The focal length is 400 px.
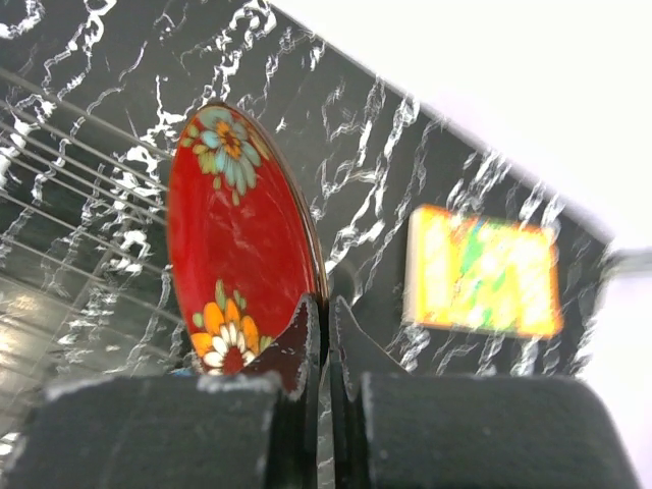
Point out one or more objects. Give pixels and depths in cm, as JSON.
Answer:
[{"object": "dish", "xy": [239, 233], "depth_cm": 19.1}]

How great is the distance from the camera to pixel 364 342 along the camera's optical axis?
0.09 m

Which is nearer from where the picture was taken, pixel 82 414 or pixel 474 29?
pixel 82 414

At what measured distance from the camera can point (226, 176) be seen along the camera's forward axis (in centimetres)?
18.5

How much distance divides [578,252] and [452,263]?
0.24 metres

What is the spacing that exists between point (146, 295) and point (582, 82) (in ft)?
1.56

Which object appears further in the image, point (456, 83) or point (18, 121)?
point (456, 83)

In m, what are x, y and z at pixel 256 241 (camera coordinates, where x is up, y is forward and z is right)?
(0.003, 0.181, -0.033)

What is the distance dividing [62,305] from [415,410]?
15.81 inches

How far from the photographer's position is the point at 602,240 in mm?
596

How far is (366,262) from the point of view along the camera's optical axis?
456 mm

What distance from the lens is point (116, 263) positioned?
36.9 centimetres

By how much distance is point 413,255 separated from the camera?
0.46m

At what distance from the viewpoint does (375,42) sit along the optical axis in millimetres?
461

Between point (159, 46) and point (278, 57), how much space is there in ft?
0.42

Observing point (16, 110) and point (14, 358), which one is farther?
point (16, 110)

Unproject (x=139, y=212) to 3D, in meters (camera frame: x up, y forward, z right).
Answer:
(0.035, 0.382, -0.184)

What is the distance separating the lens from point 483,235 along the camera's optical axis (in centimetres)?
48.9
